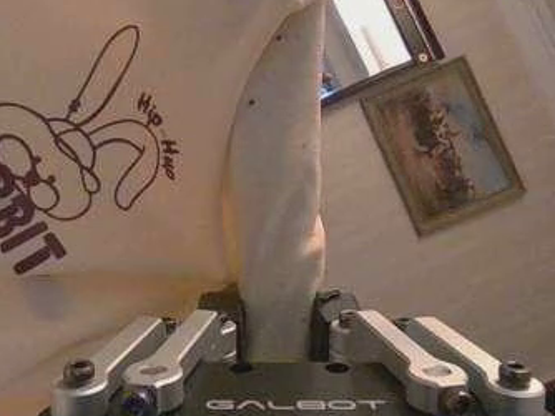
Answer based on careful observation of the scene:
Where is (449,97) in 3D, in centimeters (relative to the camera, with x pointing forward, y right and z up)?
(359.6, 94.0, 61.2)

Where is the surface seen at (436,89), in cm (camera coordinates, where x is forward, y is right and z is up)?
(359.5, 86.9, 65.9)

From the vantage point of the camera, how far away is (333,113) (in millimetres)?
3557

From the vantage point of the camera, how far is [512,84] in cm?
359.5

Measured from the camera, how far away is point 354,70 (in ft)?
11.719

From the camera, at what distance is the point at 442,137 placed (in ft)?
11.828

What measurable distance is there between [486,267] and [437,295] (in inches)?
11.90

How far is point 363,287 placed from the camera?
3.583 meters

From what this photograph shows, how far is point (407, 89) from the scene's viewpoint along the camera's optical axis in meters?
3.596

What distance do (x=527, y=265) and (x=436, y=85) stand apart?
1091 mm

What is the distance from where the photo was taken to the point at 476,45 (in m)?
3.592

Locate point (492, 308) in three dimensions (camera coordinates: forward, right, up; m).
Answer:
(3.637, 1.157, -0.538)

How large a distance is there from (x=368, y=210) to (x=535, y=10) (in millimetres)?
1436

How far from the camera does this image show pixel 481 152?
3.605 metres

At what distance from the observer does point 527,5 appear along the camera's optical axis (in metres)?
3.579
